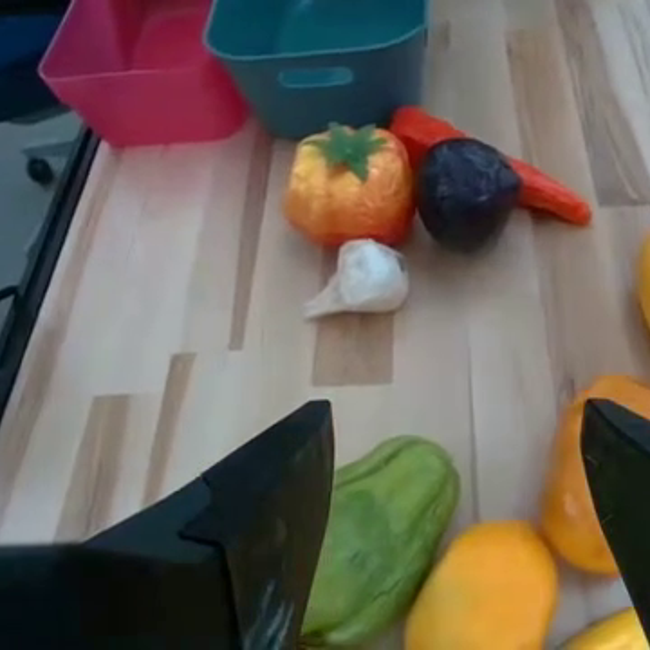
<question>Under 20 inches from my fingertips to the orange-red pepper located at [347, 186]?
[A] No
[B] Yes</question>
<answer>[B]</answer>
